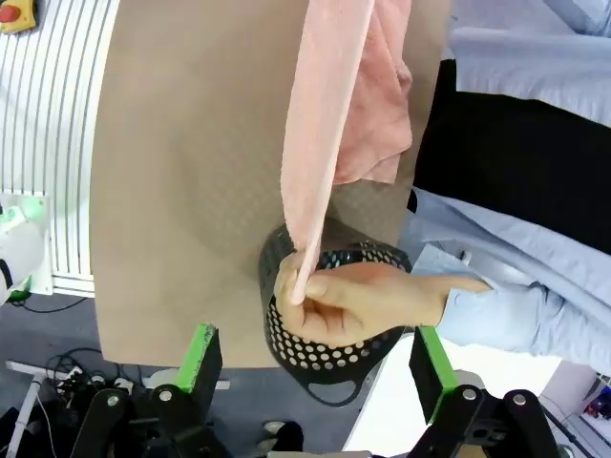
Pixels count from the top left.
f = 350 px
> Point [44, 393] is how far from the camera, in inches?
Its depth is about 54.2 inches.
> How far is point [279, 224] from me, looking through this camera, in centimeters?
Roughly 61.1 centimeters.
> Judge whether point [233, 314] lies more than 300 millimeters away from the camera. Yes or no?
Yes
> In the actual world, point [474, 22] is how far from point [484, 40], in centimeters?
About 140.9 centimeters apart.
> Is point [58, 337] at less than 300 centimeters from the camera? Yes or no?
Yes
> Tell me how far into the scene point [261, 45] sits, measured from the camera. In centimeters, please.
Maybe 49.4 centimeters.
